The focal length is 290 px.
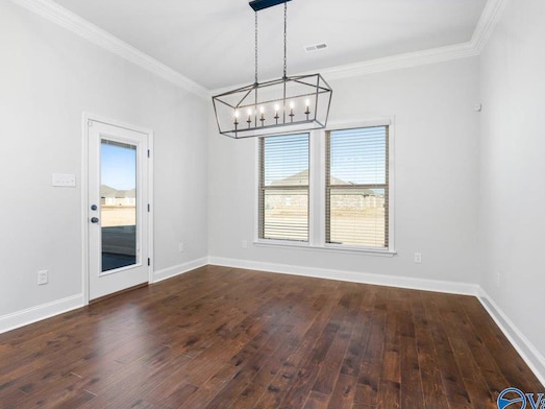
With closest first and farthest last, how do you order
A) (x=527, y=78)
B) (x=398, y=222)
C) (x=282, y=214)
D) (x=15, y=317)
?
(x=527, y=78) → (x=15, y=317) → (x=398, y=222) → (x=282, y=214)

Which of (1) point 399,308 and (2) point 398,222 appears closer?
(1) point 399,308

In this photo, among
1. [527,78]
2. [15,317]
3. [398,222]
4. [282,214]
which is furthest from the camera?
[282,214]

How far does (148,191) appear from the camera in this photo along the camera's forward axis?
413cm

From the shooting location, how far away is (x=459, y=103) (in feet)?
12.2

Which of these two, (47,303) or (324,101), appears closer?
(47,303)

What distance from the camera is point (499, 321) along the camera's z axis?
9.15 feet

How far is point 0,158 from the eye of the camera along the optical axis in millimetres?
2604

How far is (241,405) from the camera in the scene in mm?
1717

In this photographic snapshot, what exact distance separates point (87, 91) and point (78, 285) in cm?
218

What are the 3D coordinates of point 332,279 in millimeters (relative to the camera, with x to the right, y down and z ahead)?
(909, 1123, 4394)

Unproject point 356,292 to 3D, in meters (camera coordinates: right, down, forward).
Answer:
(1.10, 1.15, 3.80)

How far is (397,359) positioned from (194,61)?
167 inches

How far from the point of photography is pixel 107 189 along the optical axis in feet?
11.7

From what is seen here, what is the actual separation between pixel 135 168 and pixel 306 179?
2518 mm

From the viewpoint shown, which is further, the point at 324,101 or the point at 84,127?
the point at 324,101

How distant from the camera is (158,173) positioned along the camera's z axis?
4.32 m

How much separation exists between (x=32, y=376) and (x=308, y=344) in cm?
200

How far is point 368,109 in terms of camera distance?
13.7 ft

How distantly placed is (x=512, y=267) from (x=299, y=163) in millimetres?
3006

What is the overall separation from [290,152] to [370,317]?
9.21ft

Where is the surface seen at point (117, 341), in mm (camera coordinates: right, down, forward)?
(-1320, 1164, 2476)

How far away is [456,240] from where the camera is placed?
12.3 feet
